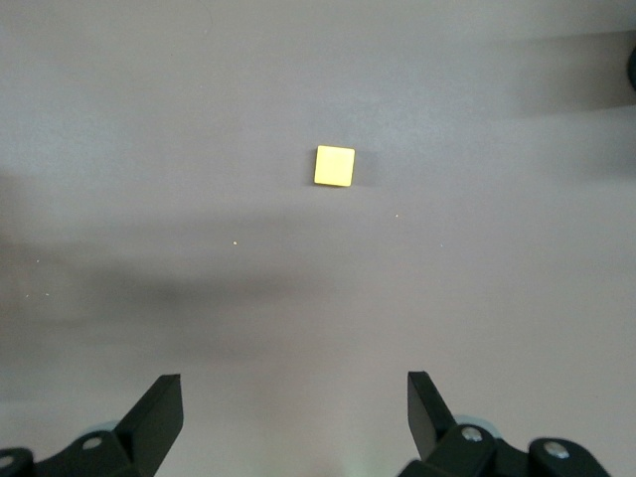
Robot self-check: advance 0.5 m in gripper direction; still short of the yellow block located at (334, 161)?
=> no
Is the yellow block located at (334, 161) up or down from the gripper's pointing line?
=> up
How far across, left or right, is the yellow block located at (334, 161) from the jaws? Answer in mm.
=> right by 33
